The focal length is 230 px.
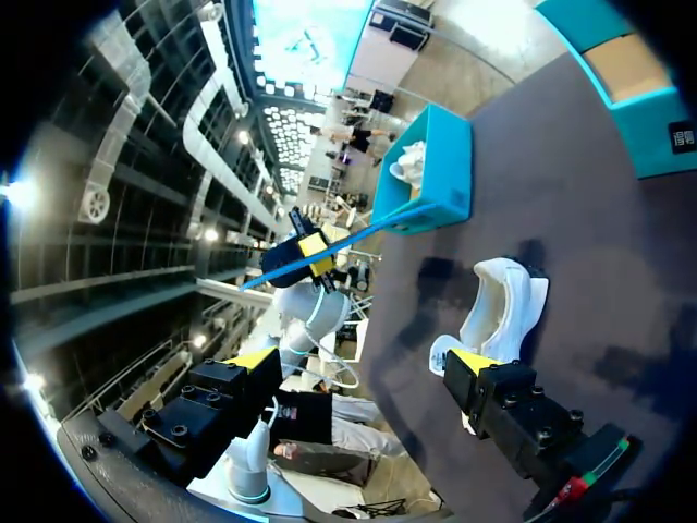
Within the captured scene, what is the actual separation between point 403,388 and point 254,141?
823.1 centimetres

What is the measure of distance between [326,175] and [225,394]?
7.423m

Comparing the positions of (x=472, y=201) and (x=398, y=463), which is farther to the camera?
(x=398, y=463)

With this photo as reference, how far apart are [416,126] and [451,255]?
397 millimetres

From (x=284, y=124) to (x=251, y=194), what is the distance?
2.610 meters

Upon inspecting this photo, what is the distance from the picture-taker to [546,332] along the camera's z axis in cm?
25.4

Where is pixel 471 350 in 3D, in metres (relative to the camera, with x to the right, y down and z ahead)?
(0.159, 0.122, 0.298)

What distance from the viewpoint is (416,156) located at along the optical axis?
0.608 meters

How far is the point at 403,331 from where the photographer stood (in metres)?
0.704

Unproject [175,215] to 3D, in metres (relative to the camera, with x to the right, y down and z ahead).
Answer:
(-4.867, -1.369, 4.354)

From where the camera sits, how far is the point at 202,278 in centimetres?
590.6

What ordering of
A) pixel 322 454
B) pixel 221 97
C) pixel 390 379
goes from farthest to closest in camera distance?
pixel 221 97 → pixel 322 454 → pixel 390 379

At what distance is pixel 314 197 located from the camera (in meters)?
6.924

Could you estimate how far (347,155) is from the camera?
654.8cm

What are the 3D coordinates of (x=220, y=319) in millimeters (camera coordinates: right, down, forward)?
(-4846, 1751, 6547)

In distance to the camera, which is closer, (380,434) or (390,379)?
(390,379)

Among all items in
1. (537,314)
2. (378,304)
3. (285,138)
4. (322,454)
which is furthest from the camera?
(285,138)

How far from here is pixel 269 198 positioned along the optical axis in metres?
7.305

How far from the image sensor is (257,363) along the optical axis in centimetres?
8.3

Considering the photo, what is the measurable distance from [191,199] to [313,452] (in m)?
6.433

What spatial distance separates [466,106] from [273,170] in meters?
7.156

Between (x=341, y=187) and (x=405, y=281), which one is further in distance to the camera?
(x=341, y=187)

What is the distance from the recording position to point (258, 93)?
5098 millimetres
